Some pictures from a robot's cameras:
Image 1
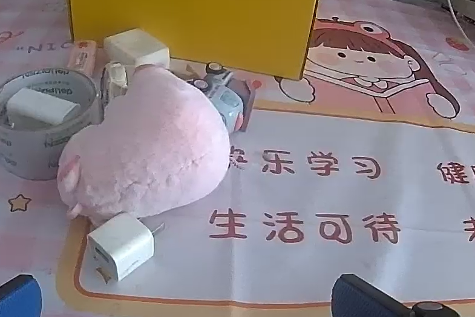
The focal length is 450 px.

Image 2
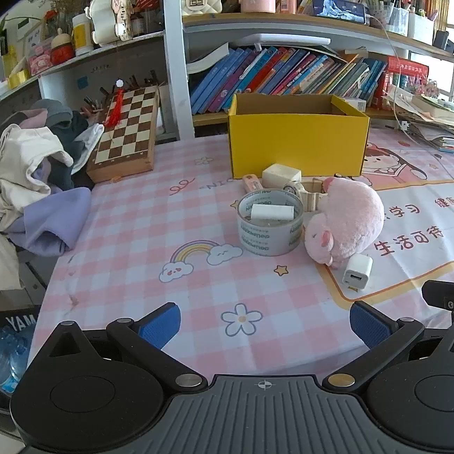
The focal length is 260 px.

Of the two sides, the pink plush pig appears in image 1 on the left.
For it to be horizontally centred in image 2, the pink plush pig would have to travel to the left.
